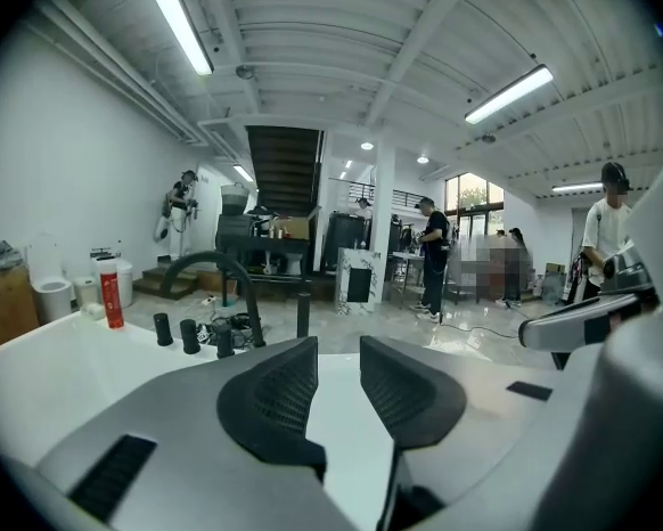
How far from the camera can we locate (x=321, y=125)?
119.09 inches

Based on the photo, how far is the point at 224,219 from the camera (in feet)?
10.10

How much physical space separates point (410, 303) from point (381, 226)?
1871 millimetres

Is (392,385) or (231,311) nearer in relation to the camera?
(392,385)

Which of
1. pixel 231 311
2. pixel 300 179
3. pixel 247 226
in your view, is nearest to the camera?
pixel 231 311

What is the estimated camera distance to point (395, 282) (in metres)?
3.88

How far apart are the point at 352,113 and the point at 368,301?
12.900 ft

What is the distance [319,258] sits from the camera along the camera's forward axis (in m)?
3.71

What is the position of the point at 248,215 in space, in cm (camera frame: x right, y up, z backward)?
(-167.9, 97.9, -322.3)

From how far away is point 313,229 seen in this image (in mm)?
3655

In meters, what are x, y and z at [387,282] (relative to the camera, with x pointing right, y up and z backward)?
(1.295, -0.393, -3.841)

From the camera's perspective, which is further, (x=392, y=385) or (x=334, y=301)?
(x=334, y=301)

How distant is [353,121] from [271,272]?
11.798 feet

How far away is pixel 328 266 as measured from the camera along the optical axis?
3.78m

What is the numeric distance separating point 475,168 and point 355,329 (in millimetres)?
5552

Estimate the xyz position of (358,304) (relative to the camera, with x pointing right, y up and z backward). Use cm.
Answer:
(45.6, -68.2, -291.8)

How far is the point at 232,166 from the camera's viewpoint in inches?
183.20

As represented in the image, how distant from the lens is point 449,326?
253.3cm

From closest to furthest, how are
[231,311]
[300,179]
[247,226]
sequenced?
[231,311] → [247,226] → [300,179]

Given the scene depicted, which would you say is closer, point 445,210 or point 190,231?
point 190,231

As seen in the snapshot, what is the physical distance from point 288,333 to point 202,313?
136.1 centimetres

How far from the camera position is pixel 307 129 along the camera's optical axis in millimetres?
3292

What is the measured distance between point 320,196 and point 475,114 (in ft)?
11.24
